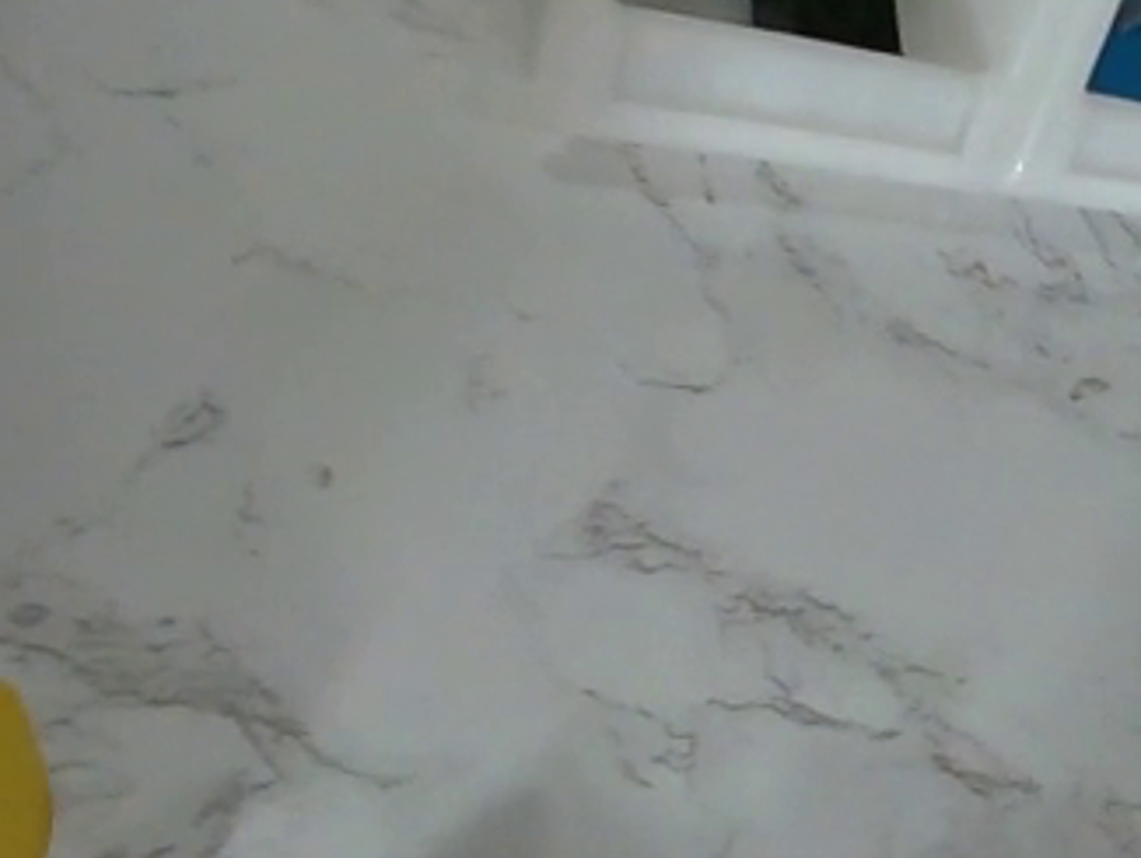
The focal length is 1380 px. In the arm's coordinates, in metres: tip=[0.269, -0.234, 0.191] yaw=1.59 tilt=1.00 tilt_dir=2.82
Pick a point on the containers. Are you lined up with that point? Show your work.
Containers: pixel (1006, 148)
Going straight down, the gripper lands at: (263, 843)
Offset right in the picture ≈ 0.144 m
Offset up in the picture ≈ 0.161 m
Picture right, in the arm's axes = (cos(yaw), sin(yaw)) = (cos(1.59), sin(1.59)) = (-0.019, 1.000)
Picture up, in the arm's axes = (-sin(yaw), cos(yaw)) = (-1.000, -0.019)
Move = offset right × picture right + offset up × picture up = 0.144 × (-0.019, 1.000) + 0.161 × (-1.000, -0.019) = (-0.164, 0.141) m
Target = tip + move = (0.269, -0.234) + (-0.164, 0.141) = (0.105, -0.093) m
Length of the move = √((-0.164)² + 0.141²) = 0.216 m
Lined up (within 0.02 m)? 0.216 ≥ 0.02, so no
